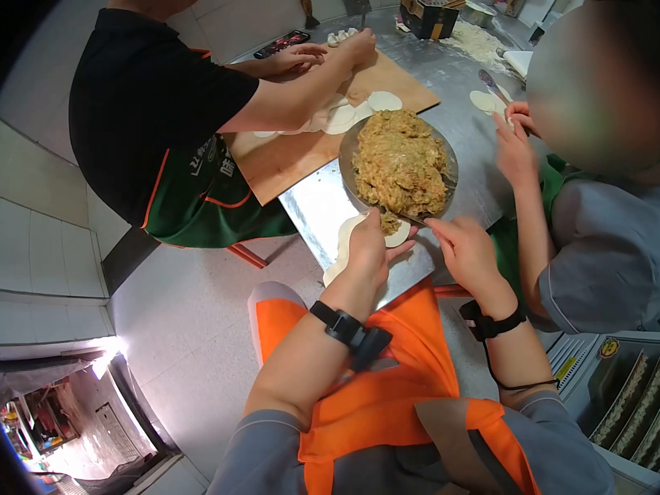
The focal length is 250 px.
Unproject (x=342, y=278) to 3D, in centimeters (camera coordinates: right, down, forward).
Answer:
(1.7, 4.1, 33.6)

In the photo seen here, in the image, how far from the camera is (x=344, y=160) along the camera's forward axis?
441 mm

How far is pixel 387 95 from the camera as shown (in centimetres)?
49.4

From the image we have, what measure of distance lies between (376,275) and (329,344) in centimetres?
11.3

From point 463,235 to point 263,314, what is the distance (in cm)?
48.9

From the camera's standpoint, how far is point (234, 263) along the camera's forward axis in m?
1.113

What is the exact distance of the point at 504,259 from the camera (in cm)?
48.2

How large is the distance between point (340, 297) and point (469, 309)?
0.221 meters

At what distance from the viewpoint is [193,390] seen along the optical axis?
0.980 metres

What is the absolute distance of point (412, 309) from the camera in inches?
20.21

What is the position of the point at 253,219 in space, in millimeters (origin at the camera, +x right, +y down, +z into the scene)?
(-184, -68, 585)

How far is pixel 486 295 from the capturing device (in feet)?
0.973

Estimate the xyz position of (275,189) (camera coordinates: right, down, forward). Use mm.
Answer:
(-107, -114, 480)

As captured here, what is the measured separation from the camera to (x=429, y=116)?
1.603 ft

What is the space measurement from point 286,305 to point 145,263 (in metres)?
1.048

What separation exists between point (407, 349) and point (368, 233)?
0.875 ft

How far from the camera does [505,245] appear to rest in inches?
19.19
